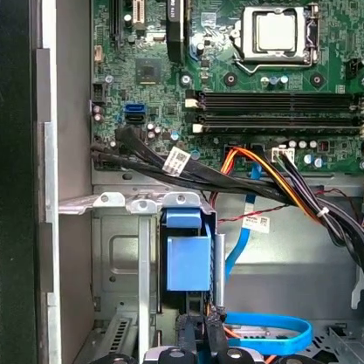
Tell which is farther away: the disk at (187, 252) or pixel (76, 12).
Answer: pixel (76, 12)
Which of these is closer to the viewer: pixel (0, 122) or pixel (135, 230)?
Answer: pixel (0, 122)
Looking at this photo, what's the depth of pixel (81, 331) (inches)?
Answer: 10.3 inches
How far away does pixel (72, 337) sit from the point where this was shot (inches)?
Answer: 9.3 inches
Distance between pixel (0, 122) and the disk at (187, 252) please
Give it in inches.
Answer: 3.9 inches
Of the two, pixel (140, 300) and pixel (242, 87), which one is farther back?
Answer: pixel (242, 87)
